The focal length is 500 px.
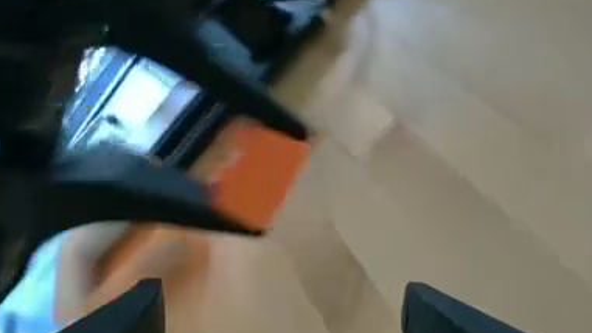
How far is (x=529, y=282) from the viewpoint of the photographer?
0.293 meters

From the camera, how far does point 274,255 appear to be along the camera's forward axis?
0.439 m

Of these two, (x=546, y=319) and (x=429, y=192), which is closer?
(x=546, y=319)

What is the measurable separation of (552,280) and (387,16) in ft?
0.956

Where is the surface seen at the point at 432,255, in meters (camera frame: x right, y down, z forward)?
(0.090, 0.060, 0.341)

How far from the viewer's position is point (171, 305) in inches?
19.67

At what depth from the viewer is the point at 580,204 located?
0.297 meters

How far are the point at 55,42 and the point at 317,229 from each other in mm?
301

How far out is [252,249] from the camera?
461 mm

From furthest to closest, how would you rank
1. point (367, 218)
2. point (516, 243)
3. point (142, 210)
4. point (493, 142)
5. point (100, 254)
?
point (100, 254)
point (367, 218)
point (493, 142)
point (516, 243)
point (142, 210)

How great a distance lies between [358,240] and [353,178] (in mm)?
58

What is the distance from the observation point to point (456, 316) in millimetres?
88

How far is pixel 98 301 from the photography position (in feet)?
1.775

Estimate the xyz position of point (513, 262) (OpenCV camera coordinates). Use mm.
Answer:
(126, 57, 305)

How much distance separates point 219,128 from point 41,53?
1.473 ft

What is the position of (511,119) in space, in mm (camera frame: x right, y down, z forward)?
(141, -30, 352)

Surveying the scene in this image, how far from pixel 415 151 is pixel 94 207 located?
0.280m

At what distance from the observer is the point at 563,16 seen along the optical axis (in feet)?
1.202

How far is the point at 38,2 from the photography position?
142mm

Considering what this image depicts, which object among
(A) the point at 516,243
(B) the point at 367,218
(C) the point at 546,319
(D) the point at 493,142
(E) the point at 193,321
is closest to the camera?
(C) the point at 546,319

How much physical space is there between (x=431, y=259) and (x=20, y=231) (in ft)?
0.859

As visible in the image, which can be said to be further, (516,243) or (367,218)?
(367,218)

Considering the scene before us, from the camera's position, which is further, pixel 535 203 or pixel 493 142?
pixel 493 142
